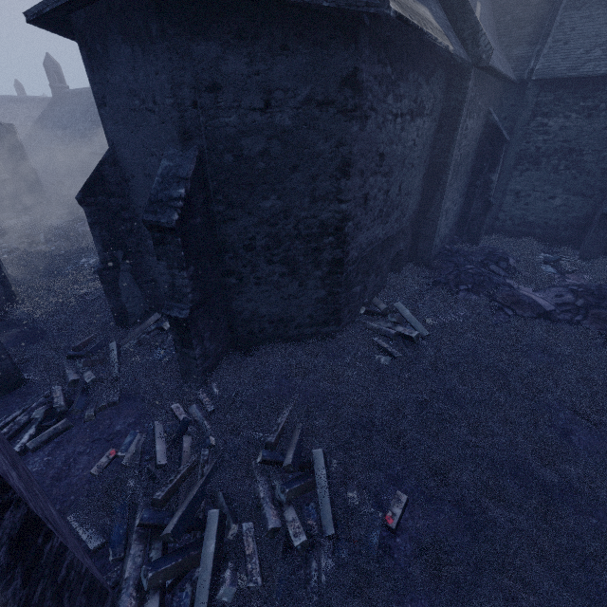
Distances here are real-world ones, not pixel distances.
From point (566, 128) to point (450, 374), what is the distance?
13.0 meters

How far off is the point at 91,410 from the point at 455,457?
7530 mm

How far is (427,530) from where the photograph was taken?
15.8 ft

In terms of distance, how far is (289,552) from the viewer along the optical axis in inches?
173

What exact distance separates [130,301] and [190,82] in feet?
19.6

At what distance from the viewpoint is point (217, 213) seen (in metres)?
6.27

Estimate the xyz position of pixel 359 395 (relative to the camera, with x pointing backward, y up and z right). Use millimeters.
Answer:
(-6844, -2064, 1273)

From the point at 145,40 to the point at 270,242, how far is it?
12.9 ft

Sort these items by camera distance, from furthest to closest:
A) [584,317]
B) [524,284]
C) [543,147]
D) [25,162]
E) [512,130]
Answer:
[25,162] → [512,130] → [543,147] → [524,284] → [584,317]

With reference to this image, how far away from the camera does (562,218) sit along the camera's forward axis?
1408 centimetres

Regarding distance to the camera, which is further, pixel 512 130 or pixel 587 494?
pixel 512 130

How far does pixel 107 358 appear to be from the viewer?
7.74 m

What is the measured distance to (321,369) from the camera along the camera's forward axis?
7.36 metres

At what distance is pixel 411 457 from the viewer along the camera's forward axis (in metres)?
5.86

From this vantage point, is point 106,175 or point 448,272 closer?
point 106,175

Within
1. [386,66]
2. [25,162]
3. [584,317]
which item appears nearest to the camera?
[386,66]

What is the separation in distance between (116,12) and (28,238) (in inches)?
590

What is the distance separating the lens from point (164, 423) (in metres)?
6.13

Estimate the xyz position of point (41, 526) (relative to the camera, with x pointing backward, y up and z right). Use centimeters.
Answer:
(-278, -205, -240)

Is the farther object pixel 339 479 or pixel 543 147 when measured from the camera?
pixel 543 147

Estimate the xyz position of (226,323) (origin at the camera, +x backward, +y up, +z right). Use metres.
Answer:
(-7.61, -0.51, -1.94)

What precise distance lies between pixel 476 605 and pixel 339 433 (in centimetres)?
285

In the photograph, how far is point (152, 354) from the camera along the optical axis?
335 inches
